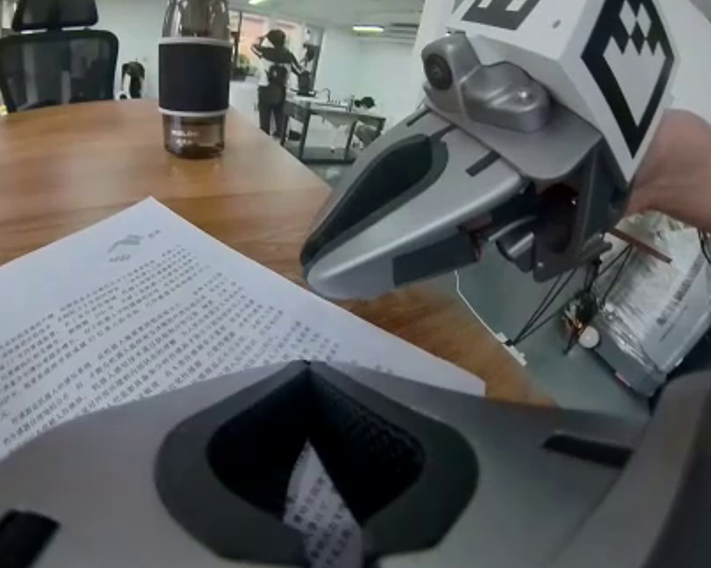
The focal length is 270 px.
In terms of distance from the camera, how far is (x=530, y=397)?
0.159m

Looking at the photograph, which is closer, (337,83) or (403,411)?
(403,411)

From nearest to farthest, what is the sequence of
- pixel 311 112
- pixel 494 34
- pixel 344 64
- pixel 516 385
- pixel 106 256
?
1. pixel 494 34
2. pixel 106 256
3. pixel 516 385
4. pixel 311 112
5. pixel 344 64

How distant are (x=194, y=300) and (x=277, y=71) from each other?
13.001ft

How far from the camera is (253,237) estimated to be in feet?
0.628

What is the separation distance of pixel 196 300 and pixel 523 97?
16.9 cm

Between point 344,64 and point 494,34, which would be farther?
point 344,64

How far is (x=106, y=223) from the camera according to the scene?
137mm

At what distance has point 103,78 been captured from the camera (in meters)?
0.558

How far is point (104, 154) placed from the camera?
0.222 metres

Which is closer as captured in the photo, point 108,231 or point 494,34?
point 494,34

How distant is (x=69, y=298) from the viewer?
0.094 m

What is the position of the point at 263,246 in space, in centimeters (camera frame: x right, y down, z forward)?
(-6.7, -2.7, 18.7)

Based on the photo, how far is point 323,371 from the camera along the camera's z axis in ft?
0.355

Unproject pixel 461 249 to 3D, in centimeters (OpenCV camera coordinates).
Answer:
(4.2, -1.3, 10.6)

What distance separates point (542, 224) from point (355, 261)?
0.297 feet

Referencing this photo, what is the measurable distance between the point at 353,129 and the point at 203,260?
320.2 cm

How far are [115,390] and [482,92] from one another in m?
0.189

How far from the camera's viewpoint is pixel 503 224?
0.106 metres

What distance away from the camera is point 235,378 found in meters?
0.092

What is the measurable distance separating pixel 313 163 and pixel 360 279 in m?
2.714

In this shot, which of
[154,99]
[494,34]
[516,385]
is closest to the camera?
[494,34]

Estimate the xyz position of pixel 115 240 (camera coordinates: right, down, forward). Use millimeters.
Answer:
(-155, -22, 131)
